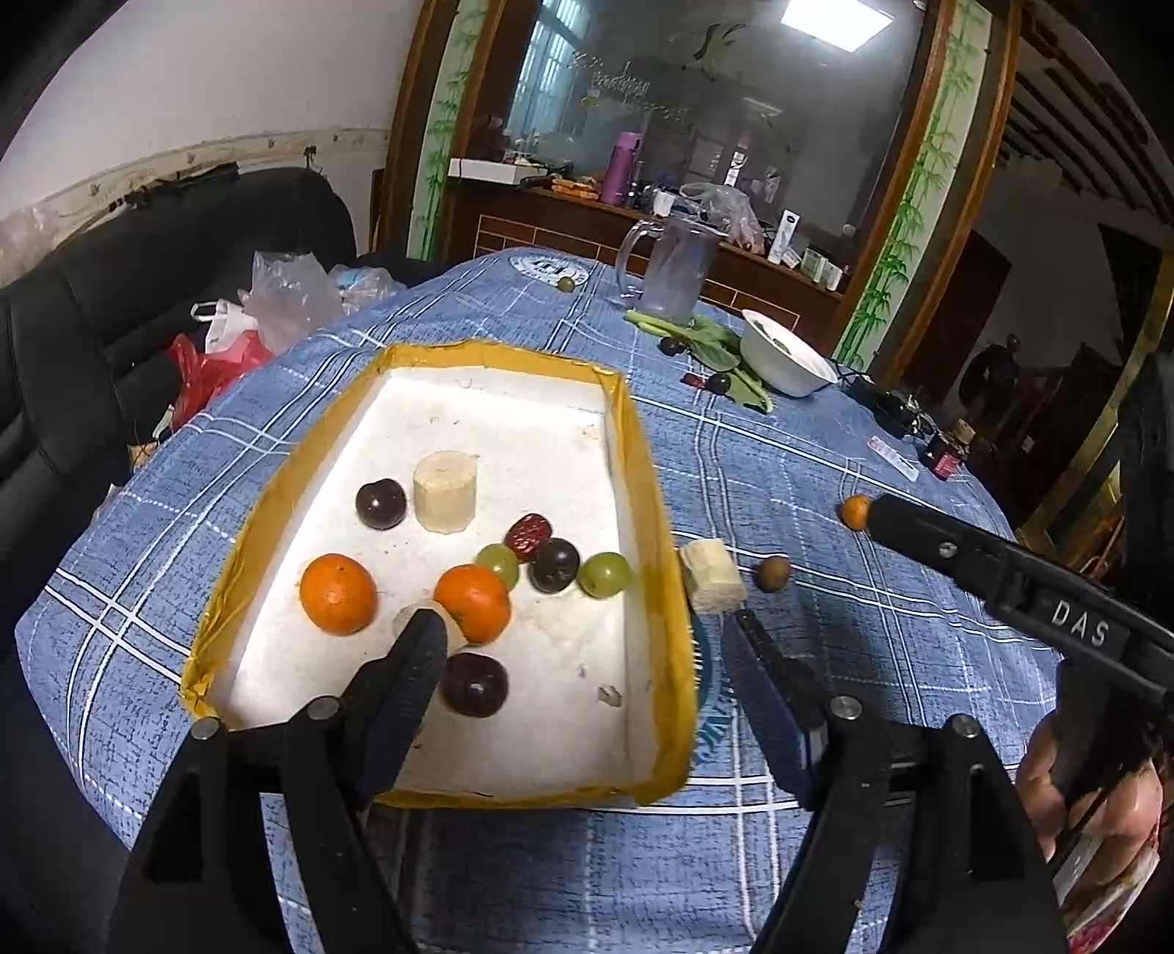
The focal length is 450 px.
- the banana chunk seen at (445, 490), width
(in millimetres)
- approximately 34 mm
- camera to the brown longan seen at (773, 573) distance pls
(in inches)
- approximately 10 in
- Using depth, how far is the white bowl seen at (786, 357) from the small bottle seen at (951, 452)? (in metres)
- approximately 0.31 m
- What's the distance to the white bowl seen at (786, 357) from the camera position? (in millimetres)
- approximately 463 mm
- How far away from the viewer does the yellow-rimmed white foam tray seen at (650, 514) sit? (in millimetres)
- approximately 228 mm
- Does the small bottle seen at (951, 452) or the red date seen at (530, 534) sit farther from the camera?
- the small bottle
